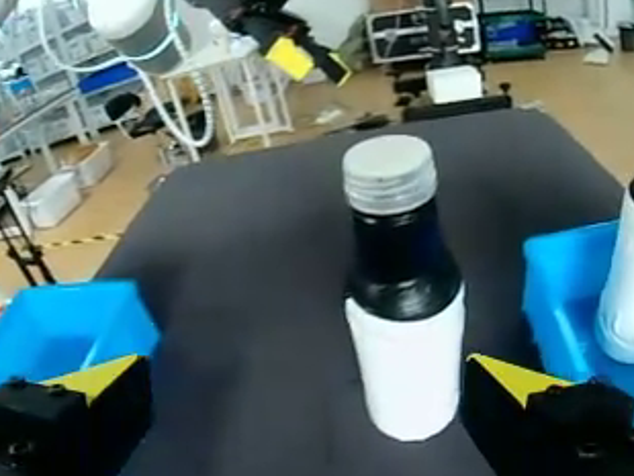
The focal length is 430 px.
[request] The cap seen at (387, 172) or the bottle seen at (405, 284): which is more compact in the real world?
A) the cap
B) the bottle
[reply] A
[request] In the image, should the cap seen at (387, 172) move up or down to reach the bottle seen at (405, 284)?
A) down
B) up
[reply] A
